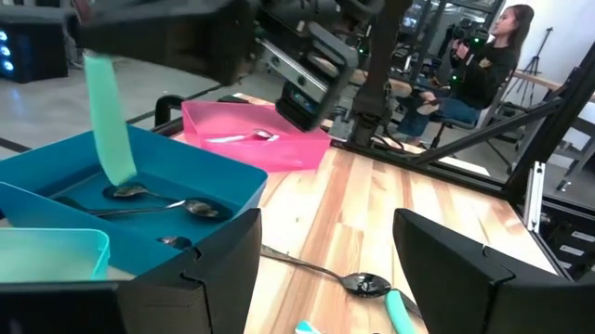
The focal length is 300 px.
Question: Is the tool tip left of the blue tray near column 57, row 171? Return a boolean.
Answer: False

Question: Which way should the end effector shift to line up with the black spoon near column 197, row 205, left or right?
Answer: The answer is left.

